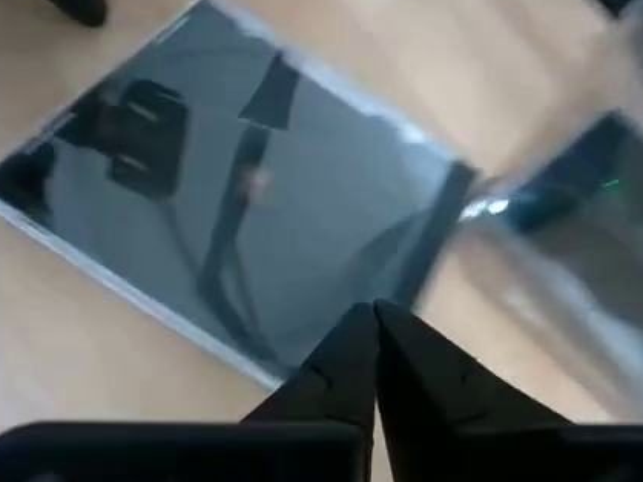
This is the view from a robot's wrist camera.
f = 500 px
* **the point at (5,29)-to-point at (608,240) depth gap:** 0.046 m
* **distance camera to the point at (0,343):** 0.146 m
* **the point at (177,396) camera depth:** 0.154 m
